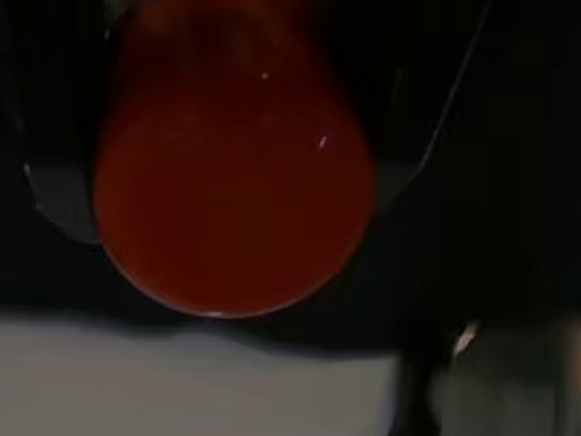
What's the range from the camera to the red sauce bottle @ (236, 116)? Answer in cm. Roughly 6.9 cm.
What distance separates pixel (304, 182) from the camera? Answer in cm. Roughly 7.2 cm.
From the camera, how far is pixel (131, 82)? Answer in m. Roughly 0.074 m.
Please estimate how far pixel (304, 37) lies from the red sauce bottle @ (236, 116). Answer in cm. Roughly 1.4 cm.
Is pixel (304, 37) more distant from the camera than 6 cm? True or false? True.
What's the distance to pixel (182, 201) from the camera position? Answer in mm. Roughly 71 mm.
